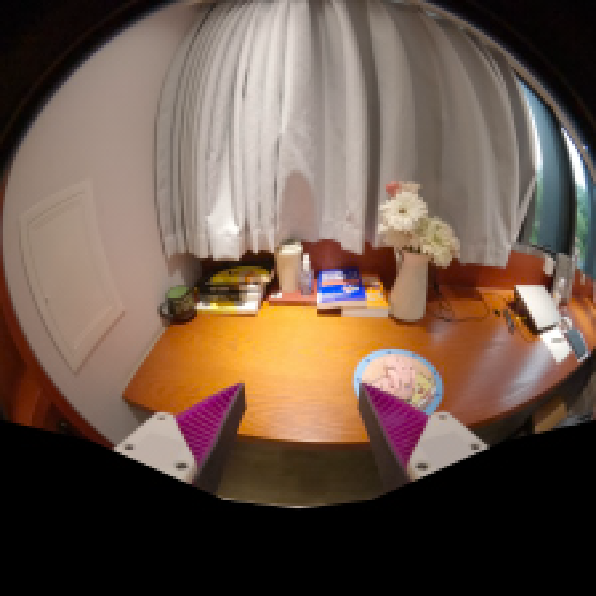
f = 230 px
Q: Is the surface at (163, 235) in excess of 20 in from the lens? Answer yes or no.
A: yes
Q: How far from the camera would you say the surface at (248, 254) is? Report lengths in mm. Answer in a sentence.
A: The surface at (248, 254) is at a depth of 844 mm.
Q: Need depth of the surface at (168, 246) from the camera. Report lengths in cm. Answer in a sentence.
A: The range from the camera to the surface at (168, 246) is 63.9 cm.
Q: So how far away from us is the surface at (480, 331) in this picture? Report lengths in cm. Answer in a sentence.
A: The camera sees the surface at (480, 331) at a depth of 56.9 cm.
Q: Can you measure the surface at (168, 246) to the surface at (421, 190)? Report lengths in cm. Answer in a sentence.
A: Measured point to point, the surface at (168, 246) and the surface at (421, 190) are 84.1 cm apart.
